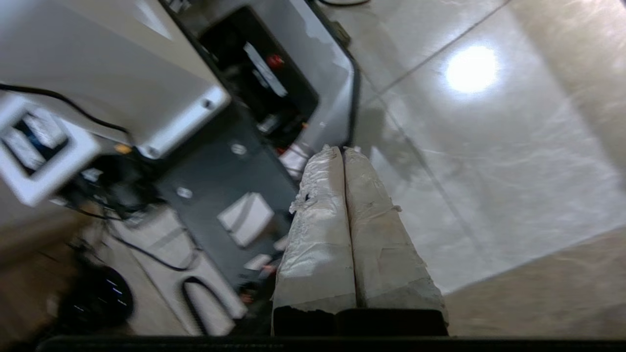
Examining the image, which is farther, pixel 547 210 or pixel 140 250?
pixel 140 250

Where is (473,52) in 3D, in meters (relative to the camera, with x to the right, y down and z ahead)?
(0.331, -0.263, 0.661)

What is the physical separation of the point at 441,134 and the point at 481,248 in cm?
28.3

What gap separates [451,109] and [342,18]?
33.2cm

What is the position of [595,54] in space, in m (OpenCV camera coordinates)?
(0.521, -0.231, 0.590)

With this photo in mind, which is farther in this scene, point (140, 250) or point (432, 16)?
point (140, 250)

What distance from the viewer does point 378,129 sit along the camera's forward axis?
75.3 cm

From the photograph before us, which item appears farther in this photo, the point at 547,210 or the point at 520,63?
the point at 547,210

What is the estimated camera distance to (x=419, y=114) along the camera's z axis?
715 millimetres

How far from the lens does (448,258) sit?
2.561 ft

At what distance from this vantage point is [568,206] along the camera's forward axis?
76.2cm

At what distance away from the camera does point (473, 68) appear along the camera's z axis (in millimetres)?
665

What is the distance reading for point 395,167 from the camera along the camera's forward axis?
0.755 meters

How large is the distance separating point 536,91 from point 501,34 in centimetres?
13.3

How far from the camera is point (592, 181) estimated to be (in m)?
0.740

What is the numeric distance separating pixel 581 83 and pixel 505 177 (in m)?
0.218

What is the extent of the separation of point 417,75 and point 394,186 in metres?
0.257

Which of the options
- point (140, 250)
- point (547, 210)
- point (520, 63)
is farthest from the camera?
point (140, 250)

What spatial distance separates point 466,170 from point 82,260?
1.328m

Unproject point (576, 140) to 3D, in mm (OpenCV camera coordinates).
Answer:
(524, -75, 634)

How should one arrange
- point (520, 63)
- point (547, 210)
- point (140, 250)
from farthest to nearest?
point (140, 250), point (547, 210), point (520, 63)

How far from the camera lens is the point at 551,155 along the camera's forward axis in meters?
0.649

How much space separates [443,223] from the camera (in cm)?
73.5
